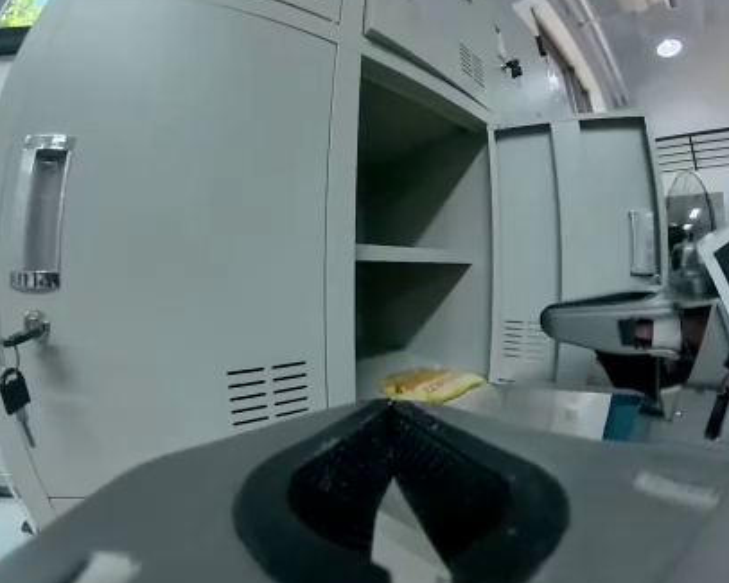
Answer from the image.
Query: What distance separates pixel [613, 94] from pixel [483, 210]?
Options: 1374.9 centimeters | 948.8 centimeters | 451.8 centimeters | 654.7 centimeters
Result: 654.7 centimeters
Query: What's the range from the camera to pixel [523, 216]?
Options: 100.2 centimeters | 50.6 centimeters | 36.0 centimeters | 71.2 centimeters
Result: 36.0 centimeters
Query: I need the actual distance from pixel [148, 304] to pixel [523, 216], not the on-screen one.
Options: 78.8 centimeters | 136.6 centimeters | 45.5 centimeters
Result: 45.5 centimeters
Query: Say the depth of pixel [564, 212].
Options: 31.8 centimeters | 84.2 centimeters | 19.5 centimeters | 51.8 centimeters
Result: 31.8 centimeters
